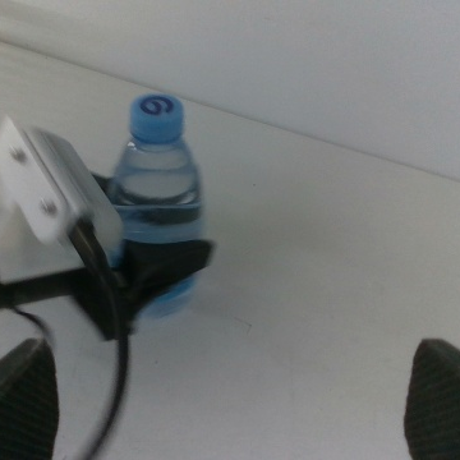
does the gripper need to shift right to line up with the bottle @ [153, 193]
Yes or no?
no
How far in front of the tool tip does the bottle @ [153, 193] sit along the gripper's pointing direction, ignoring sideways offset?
0.226 m
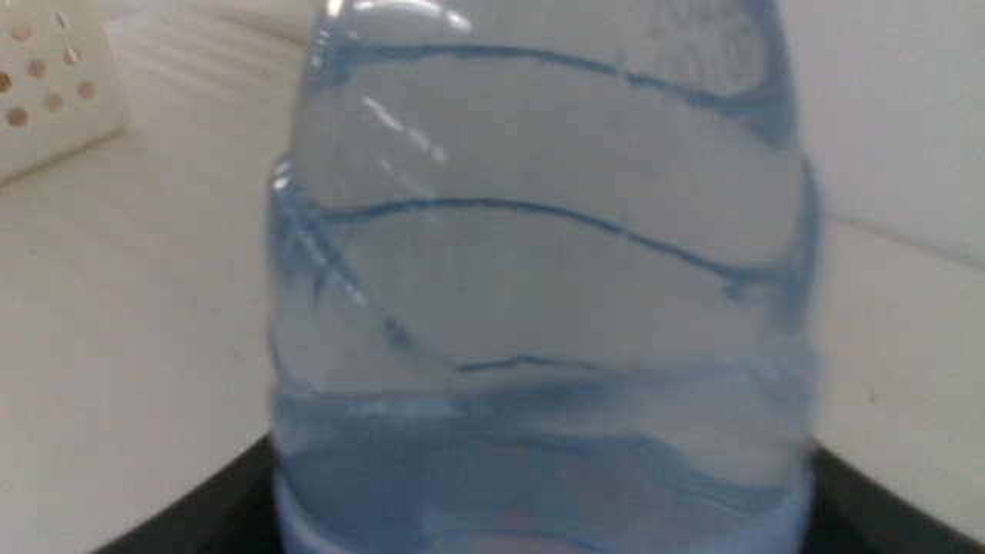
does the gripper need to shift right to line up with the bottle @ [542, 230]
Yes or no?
yes
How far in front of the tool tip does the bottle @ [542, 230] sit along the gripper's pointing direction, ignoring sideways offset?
0.192 m
